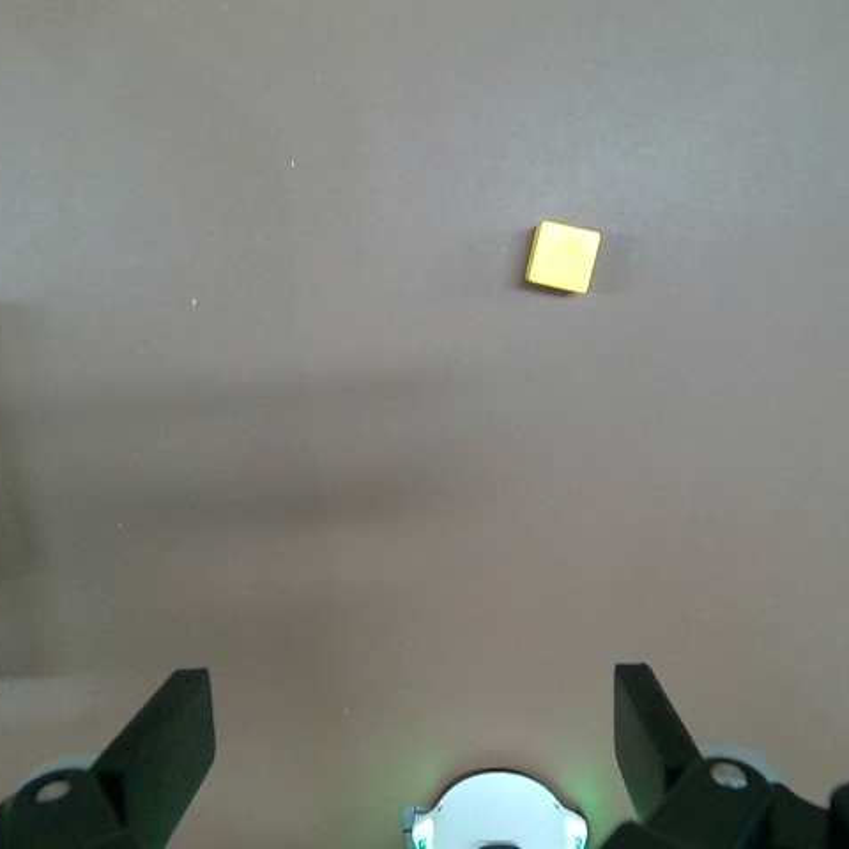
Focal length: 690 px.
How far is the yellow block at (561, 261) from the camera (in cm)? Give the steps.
Actual span ≈ 5.2 cm
Opposite edges: (555, 287), (570, 224)
Apparent span = √((570 − 555)² + (287 − 224)²) = 65 px
Depth = focal length × actual span ÷ apparent span = 690 × 5.2 ÷ 65 = 55.2 cm
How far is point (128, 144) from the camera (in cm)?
59.8
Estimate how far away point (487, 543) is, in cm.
67.6
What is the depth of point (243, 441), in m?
0.659
